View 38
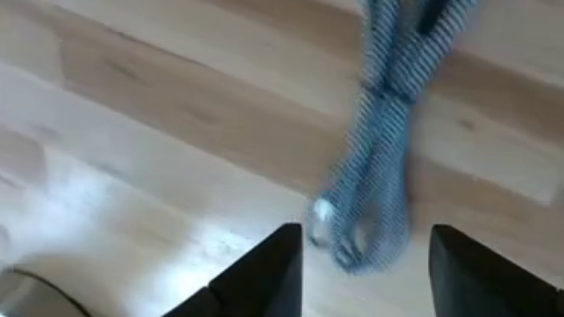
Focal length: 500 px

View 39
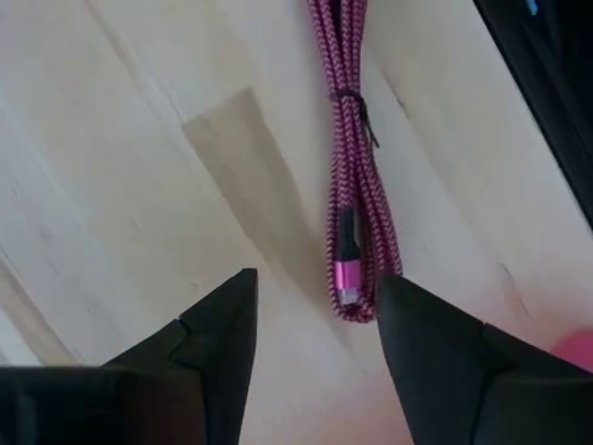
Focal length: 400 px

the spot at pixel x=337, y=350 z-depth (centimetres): 16.8
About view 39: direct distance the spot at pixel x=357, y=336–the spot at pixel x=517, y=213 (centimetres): 9.0
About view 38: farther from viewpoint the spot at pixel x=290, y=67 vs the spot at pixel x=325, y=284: spot at pixel x=325, y=284
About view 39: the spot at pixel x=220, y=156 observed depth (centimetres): 15.6
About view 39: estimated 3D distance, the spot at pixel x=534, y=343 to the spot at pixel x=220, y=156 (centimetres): 16.3
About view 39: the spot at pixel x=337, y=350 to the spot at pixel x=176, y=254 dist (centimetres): 7.8
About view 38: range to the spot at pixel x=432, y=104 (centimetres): 17.8
